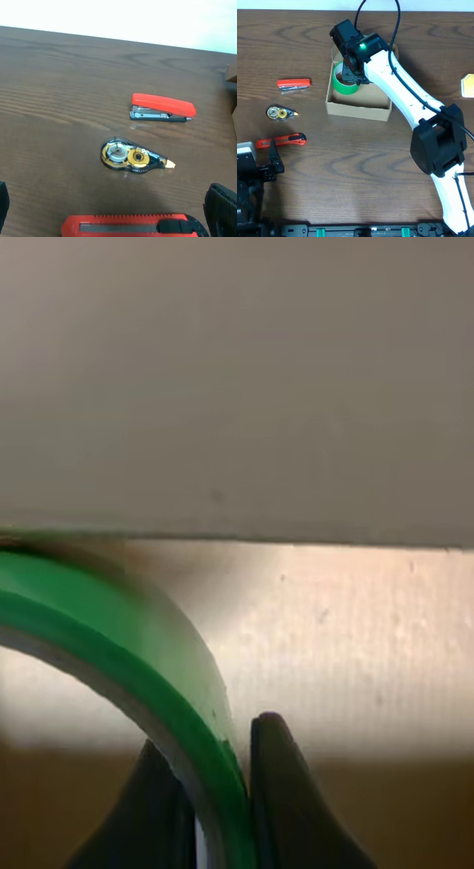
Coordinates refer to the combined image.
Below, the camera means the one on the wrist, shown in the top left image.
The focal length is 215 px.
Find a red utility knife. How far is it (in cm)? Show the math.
Location: (131, 226)
Edges: (62, 225), (202, 225)
Size in pixels = 202 - 62 = 140 px
True size ≈ 14.4 cm
Distance from the camera = focal length * true size / size in pixels = 215 * 14.4 / 140 = 22.1 cm
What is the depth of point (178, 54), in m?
0.541
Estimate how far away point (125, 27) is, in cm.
56.2
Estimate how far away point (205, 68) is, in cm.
49.2
